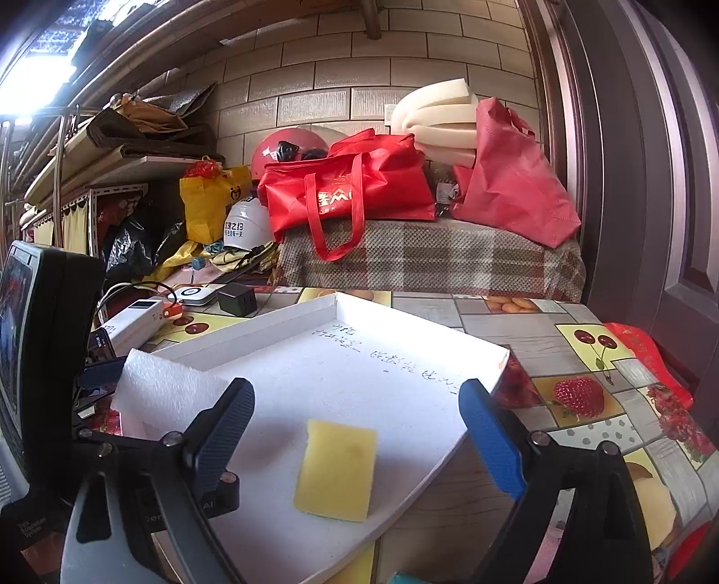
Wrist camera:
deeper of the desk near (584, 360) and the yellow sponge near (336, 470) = The desk
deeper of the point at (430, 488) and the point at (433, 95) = The point at (433, 95)
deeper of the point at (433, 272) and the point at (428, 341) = The point at (433, 272)
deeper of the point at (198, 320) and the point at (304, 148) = The point at (304, 148)
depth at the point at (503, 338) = 34 centimetres
